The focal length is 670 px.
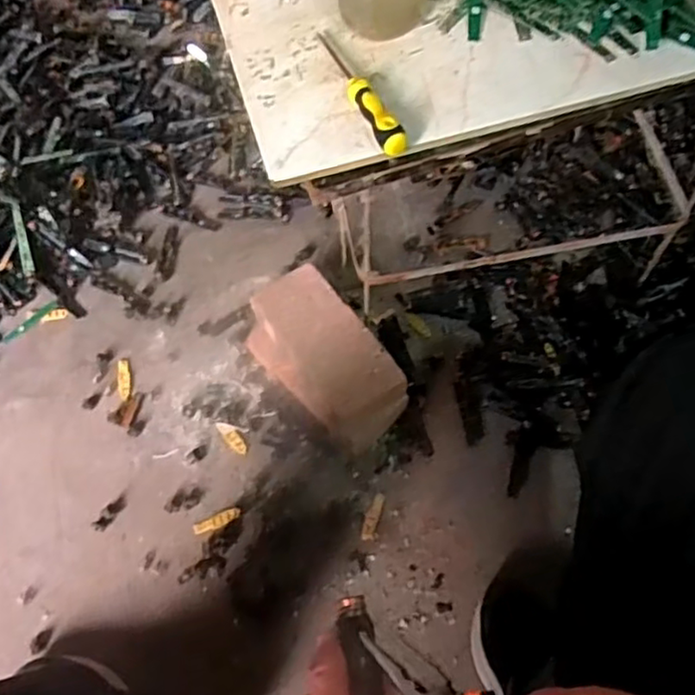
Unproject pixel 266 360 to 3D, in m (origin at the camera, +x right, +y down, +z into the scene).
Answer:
(-0.110, 0.017, 0.897)

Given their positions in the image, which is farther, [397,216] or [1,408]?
[397,216]

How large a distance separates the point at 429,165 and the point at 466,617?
50.4 cm

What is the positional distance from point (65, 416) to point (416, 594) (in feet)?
1.643

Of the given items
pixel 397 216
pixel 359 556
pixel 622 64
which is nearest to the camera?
pixel 622 64

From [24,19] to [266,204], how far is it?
605 millimetres

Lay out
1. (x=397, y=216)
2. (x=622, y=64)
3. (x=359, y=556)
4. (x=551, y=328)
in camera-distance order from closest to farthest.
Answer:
(x=622, y=64), (x=359, y=556), (x=551, y=328), (x=397, y=216)

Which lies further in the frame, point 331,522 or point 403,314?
point 403,314

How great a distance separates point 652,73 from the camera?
539mm

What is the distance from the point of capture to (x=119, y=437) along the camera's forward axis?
86.4 centimetres

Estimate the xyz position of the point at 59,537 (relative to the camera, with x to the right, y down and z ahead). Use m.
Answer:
(-0.349, 0.231, 0.809)

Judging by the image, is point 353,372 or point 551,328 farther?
point 551,328

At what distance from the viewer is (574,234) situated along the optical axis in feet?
3.129

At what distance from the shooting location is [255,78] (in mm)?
550

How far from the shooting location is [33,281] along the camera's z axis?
0.944 meters

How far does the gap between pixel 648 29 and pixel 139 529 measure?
74.2cm

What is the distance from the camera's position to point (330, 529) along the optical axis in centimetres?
80.0

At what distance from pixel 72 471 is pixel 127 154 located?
0.484 m

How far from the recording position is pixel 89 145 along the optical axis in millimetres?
1008

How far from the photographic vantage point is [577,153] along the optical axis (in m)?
1.007

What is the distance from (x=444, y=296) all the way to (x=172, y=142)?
19.52 inches

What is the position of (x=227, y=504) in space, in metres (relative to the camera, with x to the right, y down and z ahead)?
(-0.149, 0.194, 0.825)

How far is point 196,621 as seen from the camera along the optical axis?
759 millimetres
